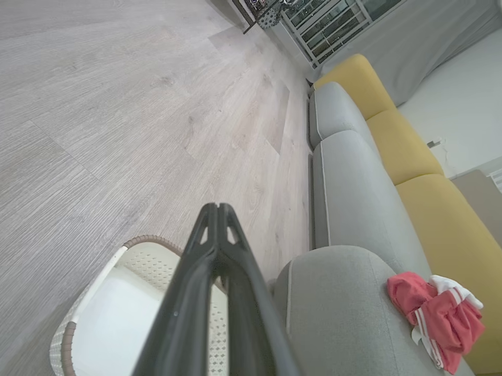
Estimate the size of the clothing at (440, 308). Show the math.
Real size ≈ 14.6 cm
Endpoints: (411, 334), (465, 288)
Size in pixels = √((465 - 411)² + (334 - 288)²) = 71 px
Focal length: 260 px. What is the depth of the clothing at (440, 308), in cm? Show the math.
Distance = focal length · real size / size in pixels = 260 · 14.6 / 71 = 53.5 cm
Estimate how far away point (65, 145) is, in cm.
55.9
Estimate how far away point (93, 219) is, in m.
0.528
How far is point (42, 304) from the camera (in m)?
0.401
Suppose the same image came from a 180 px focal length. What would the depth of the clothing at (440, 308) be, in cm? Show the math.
Distance = focal length · real size / size in pixels = 180 · 14.6 / 71 = 37.0 cm
